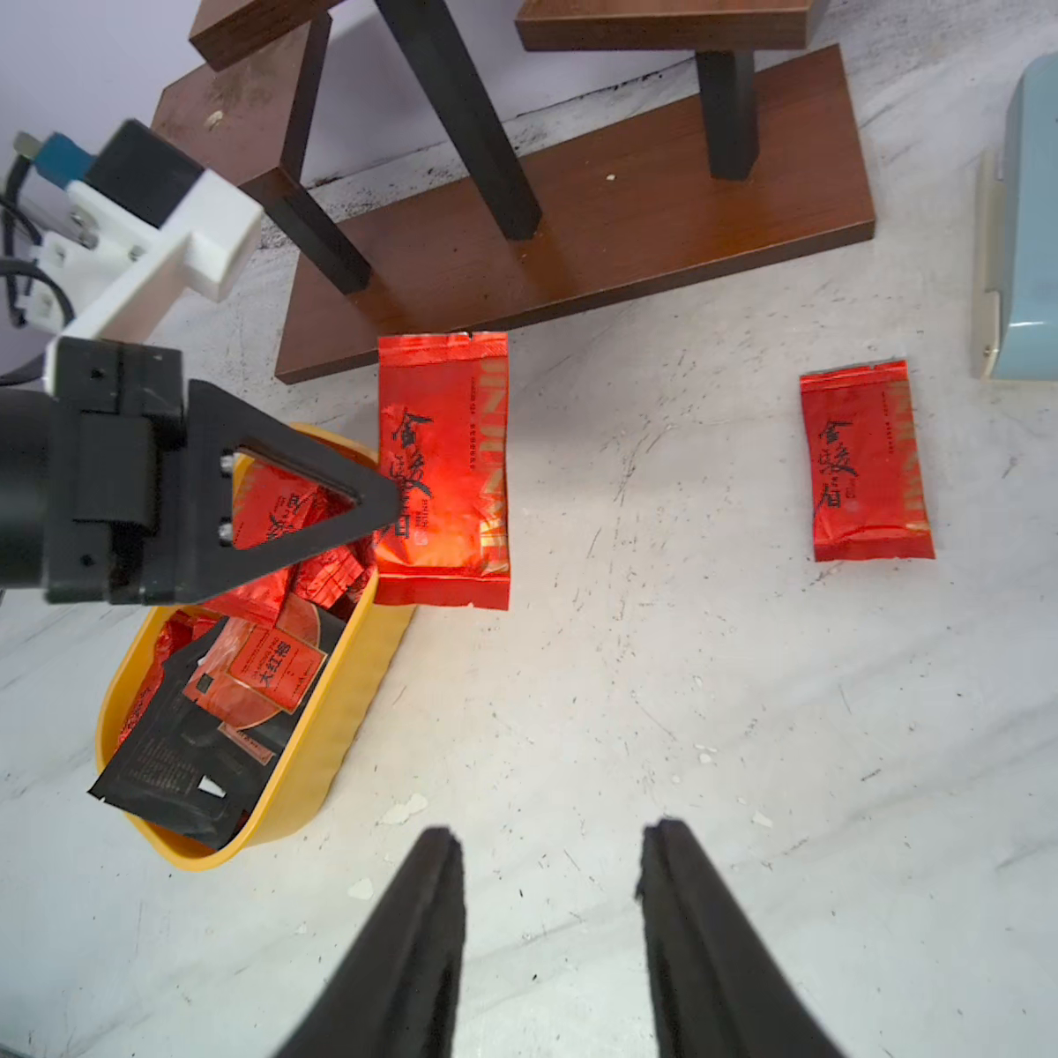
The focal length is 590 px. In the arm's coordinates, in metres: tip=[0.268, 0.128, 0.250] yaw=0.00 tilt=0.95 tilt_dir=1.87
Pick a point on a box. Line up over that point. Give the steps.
Box: at (310, 783)
Going straight down, the gripper lands at: (727, 826)
Offset right in the image ~ -0.232 m
Offset up in the image ~ 0.017 m
Image right, in the arm's axes = (cos(yaw), sin(yaw)) = (cos(0.00), sin(0.00)) = (1.000, 0.000)
Image up, in the arm's axes = (-sin(yaw), cos(yaw)) = (0.000, 1.000)
Move = offset right * image right + offset up * image up = -0.232 * (1.000, 0.000) + 0.017 * (0.000, 1.000) = (-0.232, 0.017) m
New position = tip + move = (0.268, 0.128) + (-0.232, 0.017) = (0.036, 0.145) m
Distance to move = sqrt((-0.232)**2 + 0.017**2) = 0.233 m
Lined up before moving (within 0.02 m)? 0.233 >= 0.02, so no
